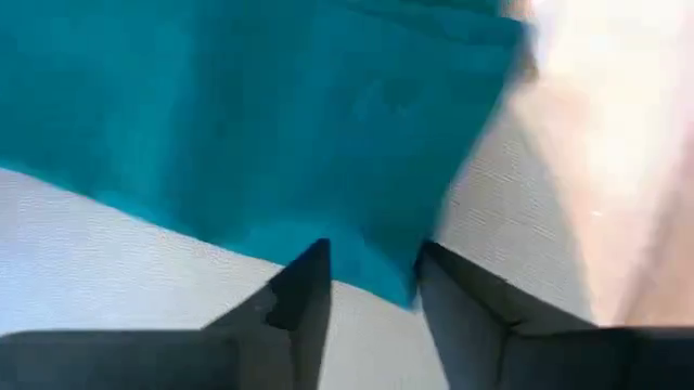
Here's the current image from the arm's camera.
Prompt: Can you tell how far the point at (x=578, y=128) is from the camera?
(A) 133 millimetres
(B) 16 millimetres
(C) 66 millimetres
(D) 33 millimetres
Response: A

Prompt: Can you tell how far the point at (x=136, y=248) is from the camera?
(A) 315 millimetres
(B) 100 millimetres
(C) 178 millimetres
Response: C

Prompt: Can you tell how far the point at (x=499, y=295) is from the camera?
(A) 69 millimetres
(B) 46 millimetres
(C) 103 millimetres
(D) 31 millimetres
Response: A

